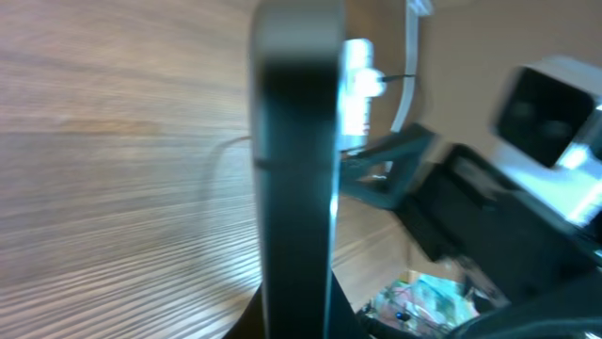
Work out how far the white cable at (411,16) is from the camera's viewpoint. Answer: Roughly 760 mm.
